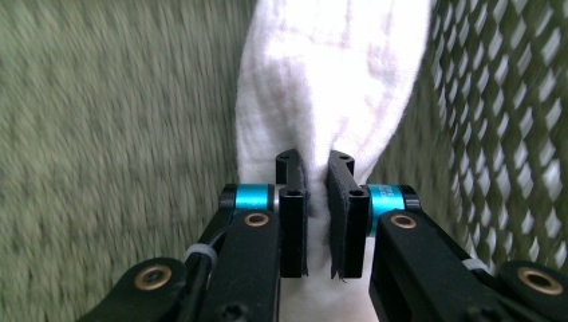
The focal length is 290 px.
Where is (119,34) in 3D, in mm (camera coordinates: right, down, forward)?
(-77, -60, 136)

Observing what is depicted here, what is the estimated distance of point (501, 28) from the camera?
0.119m

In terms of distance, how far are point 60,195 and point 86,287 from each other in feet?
0.133

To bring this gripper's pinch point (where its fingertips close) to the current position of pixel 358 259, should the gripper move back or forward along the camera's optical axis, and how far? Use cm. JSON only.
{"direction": "back", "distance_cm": 3.4}

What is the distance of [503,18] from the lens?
0.119m

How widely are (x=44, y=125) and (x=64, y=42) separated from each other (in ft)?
0.128

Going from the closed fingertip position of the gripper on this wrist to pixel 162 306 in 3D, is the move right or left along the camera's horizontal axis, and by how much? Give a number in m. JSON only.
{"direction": "left", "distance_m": 0.030}

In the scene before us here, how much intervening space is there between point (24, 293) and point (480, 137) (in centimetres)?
20.6

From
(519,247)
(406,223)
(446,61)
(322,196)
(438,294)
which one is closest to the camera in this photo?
(438,294)

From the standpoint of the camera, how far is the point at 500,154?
126 millimetres

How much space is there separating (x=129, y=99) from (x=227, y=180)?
0.058m

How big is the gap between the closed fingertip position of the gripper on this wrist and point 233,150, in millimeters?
43

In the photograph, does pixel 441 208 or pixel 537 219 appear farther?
pixel 441 208

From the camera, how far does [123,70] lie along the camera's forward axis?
135 millimetres

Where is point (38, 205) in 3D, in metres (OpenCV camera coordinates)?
(-0.103, 0.019, 0.121)

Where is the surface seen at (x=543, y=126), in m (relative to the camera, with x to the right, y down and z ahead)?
(0.097, -0.013, 0.108)

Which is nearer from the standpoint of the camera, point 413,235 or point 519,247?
point 413,235

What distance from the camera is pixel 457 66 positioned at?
5.66 inches

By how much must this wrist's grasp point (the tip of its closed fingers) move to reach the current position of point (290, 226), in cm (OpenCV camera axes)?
(-0.8, 1.0, -3.6)

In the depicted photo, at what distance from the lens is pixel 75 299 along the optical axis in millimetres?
119

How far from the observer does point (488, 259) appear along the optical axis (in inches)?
5.41

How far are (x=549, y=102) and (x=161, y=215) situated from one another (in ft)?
0.523

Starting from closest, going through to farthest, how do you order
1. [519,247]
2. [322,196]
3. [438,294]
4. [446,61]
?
[438,294] < [322,196] < [519,247] < [446,61]

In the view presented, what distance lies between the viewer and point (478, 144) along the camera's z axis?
13.6 cm

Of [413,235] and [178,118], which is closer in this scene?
[413,235]

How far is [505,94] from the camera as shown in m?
0.120

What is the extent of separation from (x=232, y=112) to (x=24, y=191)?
0.306 ft
